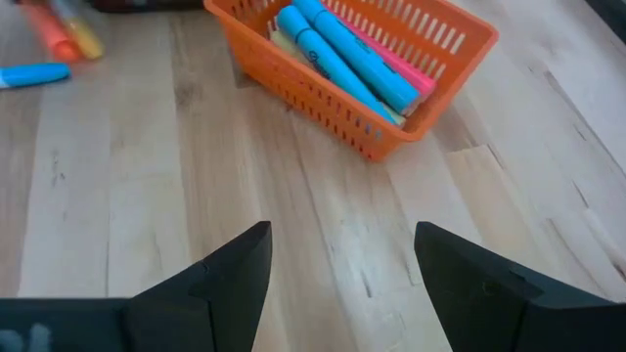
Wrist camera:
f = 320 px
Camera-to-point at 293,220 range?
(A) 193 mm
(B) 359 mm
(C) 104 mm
(A)
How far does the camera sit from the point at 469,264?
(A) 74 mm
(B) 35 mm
(A)
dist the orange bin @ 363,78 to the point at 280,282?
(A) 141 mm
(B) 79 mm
(A)
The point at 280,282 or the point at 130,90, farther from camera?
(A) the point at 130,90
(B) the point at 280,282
(A)
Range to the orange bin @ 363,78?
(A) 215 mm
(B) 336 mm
(A)
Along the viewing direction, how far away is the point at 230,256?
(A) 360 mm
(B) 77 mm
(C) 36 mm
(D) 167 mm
(B)
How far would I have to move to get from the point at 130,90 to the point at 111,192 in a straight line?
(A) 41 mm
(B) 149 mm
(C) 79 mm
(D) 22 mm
(C)
